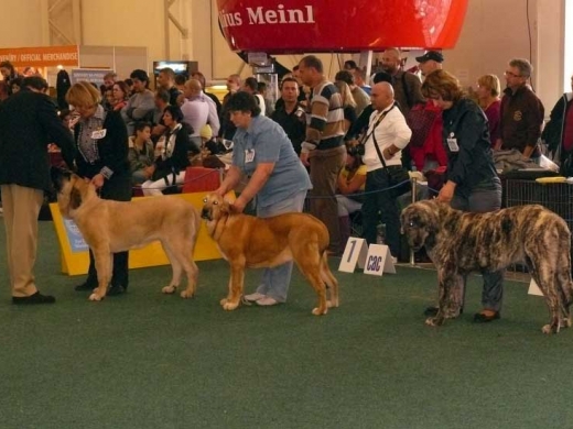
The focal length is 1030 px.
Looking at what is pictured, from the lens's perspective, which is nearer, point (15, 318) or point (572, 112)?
point (15, 318)

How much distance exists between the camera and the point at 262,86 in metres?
11.0

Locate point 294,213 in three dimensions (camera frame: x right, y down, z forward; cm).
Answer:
(6, 0, 685)

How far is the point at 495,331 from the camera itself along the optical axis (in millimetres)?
6202

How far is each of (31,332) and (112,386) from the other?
4.97 ft

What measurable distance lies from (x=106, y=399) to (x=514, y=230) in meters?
2.68

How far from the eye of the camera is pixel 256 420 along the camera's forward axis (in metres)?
4.52

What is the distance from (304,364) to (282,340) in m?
0.60

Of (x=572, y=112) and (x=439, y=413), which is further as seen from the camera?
(x=572, y=112)

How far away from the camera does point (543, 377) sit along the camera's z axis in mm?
5139

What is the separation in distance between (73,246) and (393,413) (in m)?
4.62

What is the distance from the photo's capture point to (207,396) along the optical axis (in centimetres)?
491

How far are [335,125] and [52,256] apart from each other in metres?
2.94

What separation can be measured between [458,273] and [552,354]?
0.96 m

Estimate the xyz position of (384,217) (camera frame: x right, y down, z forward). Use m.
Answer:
(0.84, 0.02, 8.83)

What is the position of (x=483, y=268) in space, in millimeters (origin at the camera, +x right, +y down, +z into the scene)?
(1203, 334, 6288)

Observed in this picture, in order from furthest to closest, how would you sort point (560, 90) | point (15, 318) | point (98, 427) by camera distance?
point (560, 90), point (15, 318), point (98, 427)

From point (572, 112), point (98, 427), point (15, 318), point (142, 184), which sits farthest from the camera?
point (142, 184)

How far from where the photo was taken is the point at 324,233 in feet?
22.2

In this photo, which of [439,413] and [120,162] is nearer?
[439,413]

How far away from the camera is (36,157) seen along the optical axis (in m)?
7.16

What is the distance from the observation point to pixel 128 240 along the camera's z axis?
24.4 ft

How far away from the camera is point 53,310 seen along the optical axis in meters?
7.13
